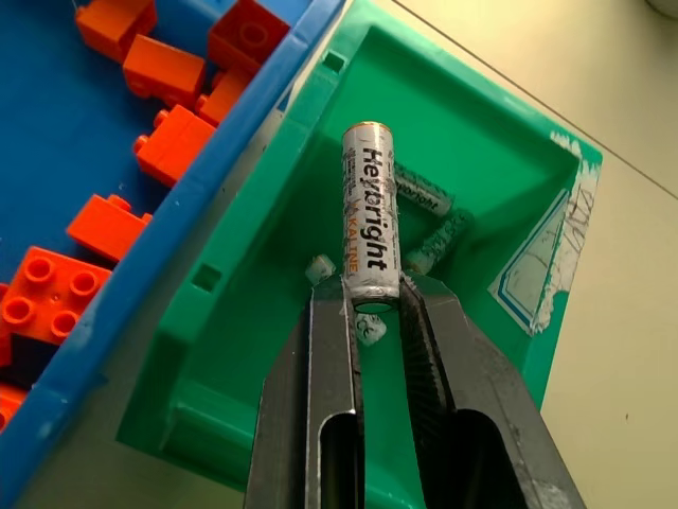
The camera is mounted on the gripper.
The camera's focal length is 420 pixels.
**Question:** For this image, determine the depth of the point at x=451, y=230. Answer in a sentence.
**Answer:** The point at x=451, y=230 is at a depth of 21.7 centimetres.

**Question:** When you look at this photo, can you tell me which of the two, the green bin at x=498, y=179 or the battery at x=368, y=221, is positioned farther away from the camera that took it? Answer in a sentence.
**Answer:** Measured from the camera, the farther of the green bin at x=498, y=179 and the battery at x=368, y=221 is the green bin.

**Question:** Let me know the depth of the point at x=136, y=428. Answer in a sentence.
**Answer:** Along the camera's viewing axis, the point at x=136, y=428 is 12.2 centimetres out.

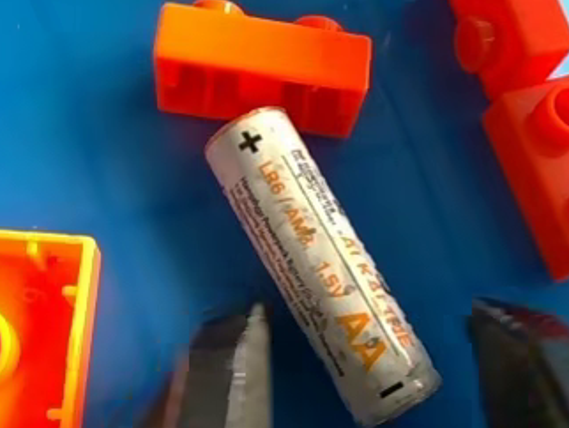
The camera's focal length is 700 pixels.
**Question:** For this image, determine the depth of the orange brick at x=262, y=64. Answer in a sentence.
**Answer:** The orange brick at x=262, y=64 is at a depth of 11.0 centimetres.

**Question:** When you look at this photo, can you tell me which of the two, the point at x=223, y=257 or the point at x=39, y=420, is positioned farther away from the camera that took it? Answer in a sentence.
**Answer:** Measured from the camera, the farther of the point at x=223, y=257 and the point at x=39, y=420 is the point at x=223, y=257.

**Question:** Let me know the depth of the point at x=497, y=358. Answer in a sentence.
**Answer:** Along the camera's viewing axis, the point at x=497, y=358 is 8.5 centimetres out.

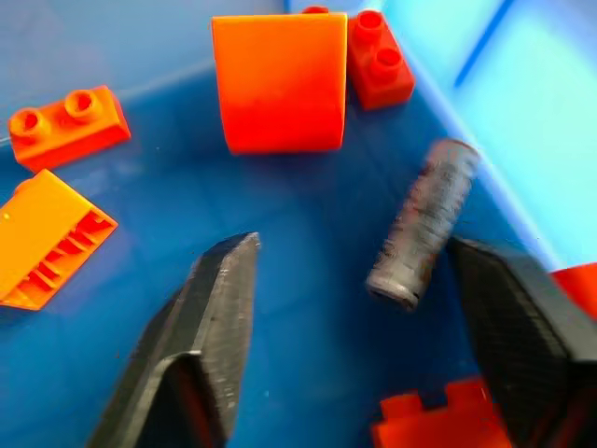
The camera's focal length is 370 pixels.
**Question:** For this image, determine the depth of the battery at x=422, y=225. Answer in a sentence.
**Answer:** The battery at x=422, y=225 is at a depth of 9.4 centimetres.

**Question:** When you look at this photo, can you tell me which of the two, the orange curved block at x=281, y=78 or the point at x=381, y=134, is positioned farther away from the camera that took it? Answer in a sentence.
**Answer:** Measured from the camera, the farther of the orange curved block at x=281, y=78 and the point at x=381, y=134 is the point at x=381, y=134.

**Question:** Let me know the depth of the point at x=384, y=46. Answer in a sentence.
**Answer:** Along the camera's viewing axis, the point at x=384, y=46 is 11.7 centimetres out.

